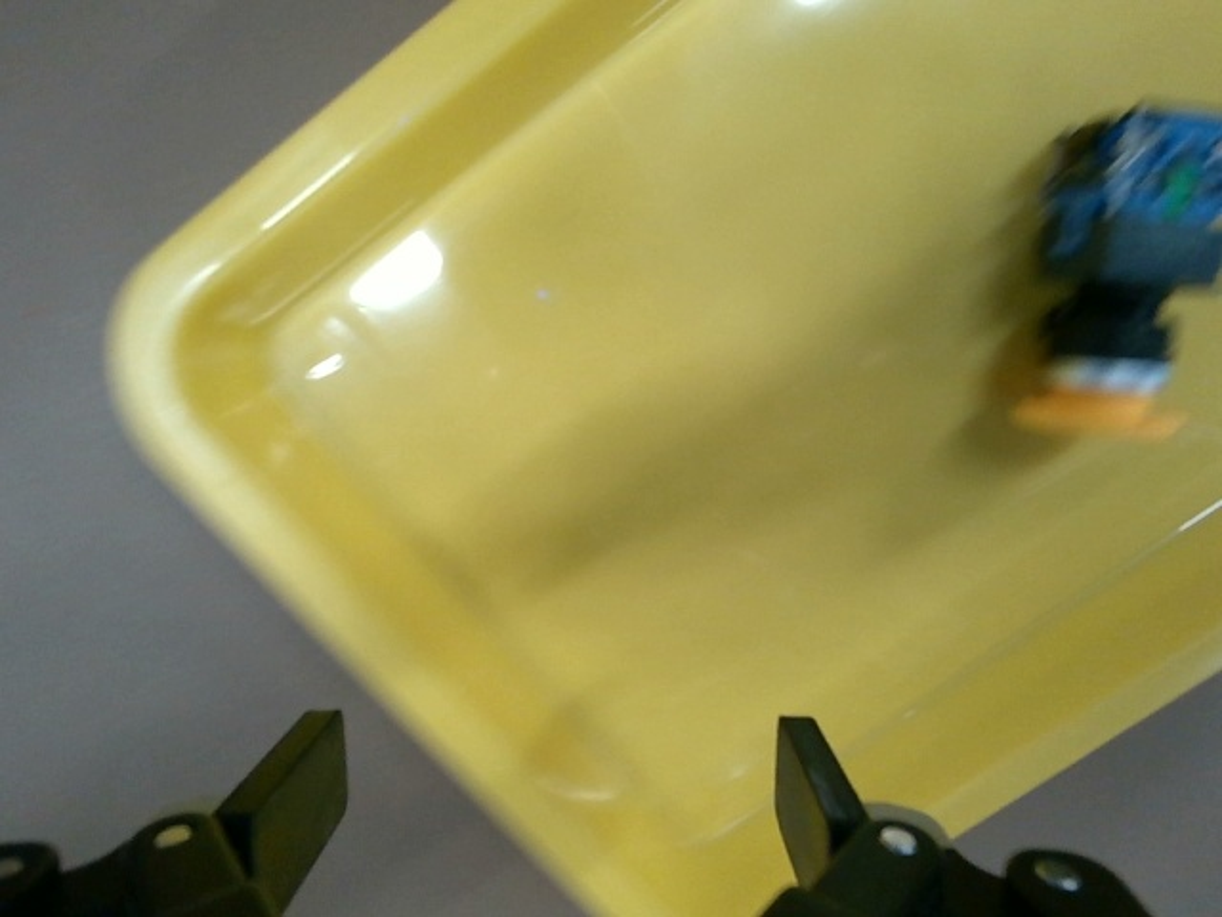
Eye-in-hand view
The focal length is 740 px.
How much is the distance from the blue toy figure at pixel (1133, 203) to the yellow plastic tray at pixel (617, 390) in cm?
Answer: 13.9 cm
